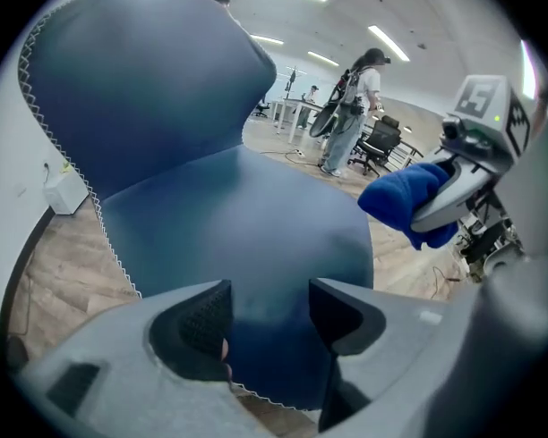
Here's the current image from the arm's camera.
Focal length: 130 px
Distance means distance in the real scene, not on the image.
The vector from the spot at x=169, y=136 to the spot at x=260, y=122 has a length of 399.5 cm.
Of the spot at x=283, y=131 and the spot at x=169, y=136, the one farther from the camera is the spot at x=283, y=131.
Looking at the spot at x=356, y=116 and the spot at x=248, y=229, what sits nearer the lens is the spot at x=248, y=229.
Measured from the camera, the spot at x=368, y=164 is 215.4 cm away.
In the comparison between the spot at x=260, y=122 and the spot at x=303, y=330, the closer to the camera is the spot at x=303, y=330.
